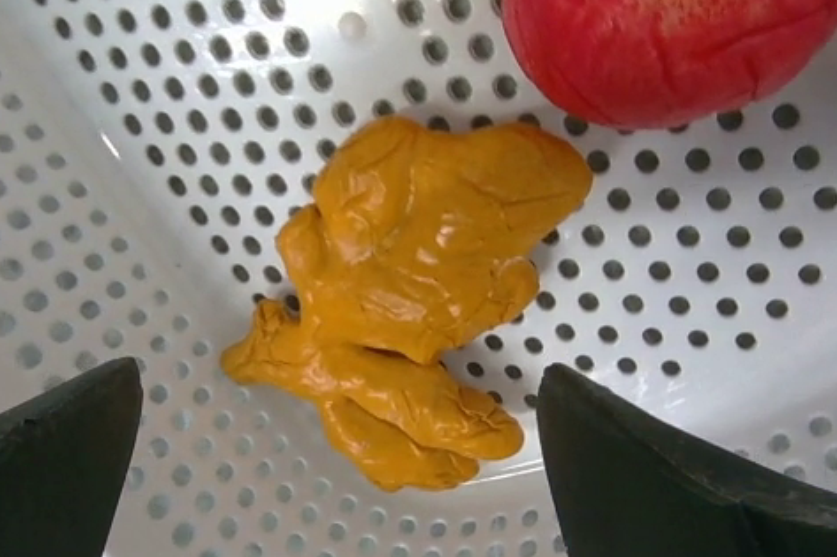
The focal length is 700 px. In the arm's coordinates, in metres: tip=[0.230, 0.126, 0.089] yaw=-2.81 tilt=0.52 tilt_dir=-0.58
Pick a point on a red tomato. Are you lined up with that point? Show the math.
Red tomato: at (634, 41)
Spot straight below the gripper: (403, 282)
Error right in the picture: about 0.049 m
Error up in the picture: about 0.069 m
Picture right, in the arm's axes = (cos(yaw), sin(yaw)) = (cos(-2.81), sin(-2.81)) = (-0.946, -0.326)
Picture up, in the arm's axes = (-sin(yaw), cos(yaw)) = (0.326, -0.946)
Move = error right * picture right + error up * picture up = 0.049 * (-0.946, -0.326) + 0.069 * (0.326, -0.946) = (-0.024, -0.081) m
Goal = tip + move = (0.230, 0.126) + (-0.024, -0.081) = (0.206, 0.045) m
Length of the move = sqrt((-0.024)^2 + (-0.081)^2) = 0.084 m
Lined up (within 0.02 m)? 0.084 >= 0.02, so no
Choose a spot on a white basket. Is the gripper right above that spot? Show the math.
White basket: at (68, 89)
Spot straight below the gripper: (403, 282)
Error right in the picture: about -0.122 m
Error up in the picture: about 0.041 m
Picture right, in the arm's axes = (cos(yaw), sin(yaw)) = (cos(-2.81), sin(-2.81)) = (-0.946, -0.326)
Picture up, in the arm's axes = (-sin(yaw), cos(yaw)) = (0.326, -0.946)
Move = error right * picture right + error up * picture up = -0.122 * (-0.946, -0.326) + 0.041 * (0.326, -0.946) = (0.129, 0.001) m
Goal = tip + move = (0.230, 0.126) + (0.129, 0.001) = (0.359, 0.127) m
Length of the move = sqrt(0.129^2 + 0.001^2) = 0.129 m
Lined up (within 0.02 m)? 0.129 >= 0.02, so no
